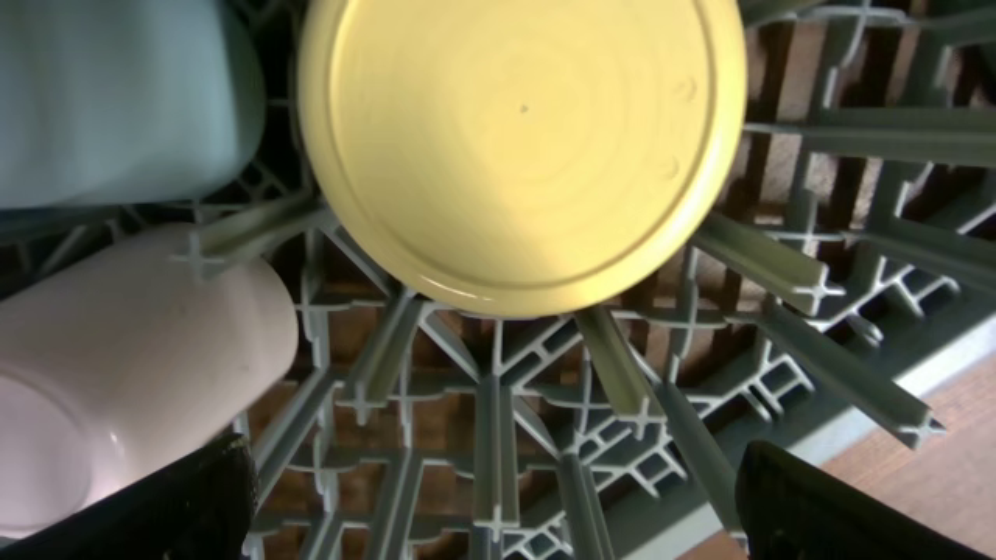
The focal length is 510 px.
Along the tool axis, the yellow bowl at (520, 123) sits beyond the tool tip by 4.1 centimeters.
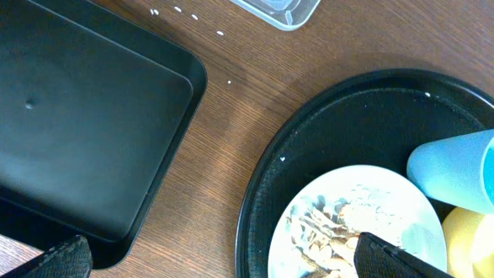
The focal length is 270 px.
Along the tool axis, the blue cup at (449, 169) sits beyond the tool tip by 13.6 centimeters.
